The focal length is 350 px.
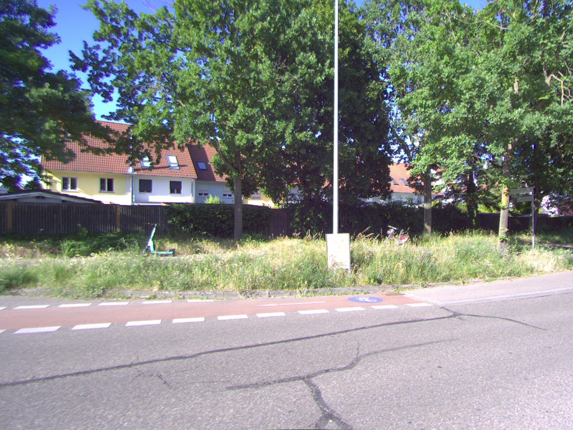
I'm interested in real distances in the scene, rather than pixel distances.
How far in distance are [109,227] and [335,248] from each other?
1261cm

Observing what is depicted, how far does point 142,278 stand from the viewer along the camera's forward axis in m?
8.24

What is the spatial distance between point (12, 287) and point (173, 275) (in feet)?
11.7

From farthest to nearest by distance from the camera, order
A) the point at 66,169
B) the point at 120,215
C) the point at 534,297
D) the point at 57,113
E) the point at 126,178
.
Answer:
the point at 126,178 > the point at 66,169 > the point at 120,215 > the point at 57,113 > the point at 534,297

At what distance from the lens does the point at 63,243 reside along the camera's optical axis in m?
13.9

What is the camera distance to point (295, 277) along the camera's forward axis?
822cm

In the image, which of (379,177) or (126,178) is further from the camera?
(126,178)

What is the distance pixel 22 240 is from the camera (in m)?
13.4

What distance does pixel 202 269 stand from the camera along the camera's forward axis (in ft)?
28.7

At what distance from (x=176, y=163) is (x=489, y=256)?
3161 centimetres

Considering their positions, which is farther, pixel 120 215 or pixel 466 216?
pixel 466 216

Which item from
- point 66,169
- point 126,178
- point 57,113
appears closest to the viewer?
point 57,113

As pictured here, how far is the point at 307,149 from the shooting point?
57.4 feet

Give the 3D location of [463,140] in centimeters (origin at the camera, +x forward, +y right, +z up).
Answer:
(1061, 547, 221)

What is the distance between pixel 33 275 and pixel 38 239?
21.8ft

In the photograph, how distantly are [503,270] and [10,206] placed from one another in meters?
18.9

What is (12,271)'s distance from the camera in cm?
835

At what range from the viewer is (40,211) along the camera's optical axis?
16.0 metres

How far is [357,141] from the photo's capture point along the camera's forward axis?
1857cm

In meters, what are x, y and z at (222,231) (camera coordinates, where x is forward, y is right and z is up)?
(19.41, -3.44, -0.87)

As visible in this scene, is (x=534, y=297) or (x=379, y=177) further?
(x=379, y=177)

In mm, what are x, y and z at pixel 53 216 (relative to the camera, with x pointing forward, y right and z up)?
(16228, -10244, -61)

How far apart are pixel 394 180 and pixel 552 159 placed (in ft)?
97.6
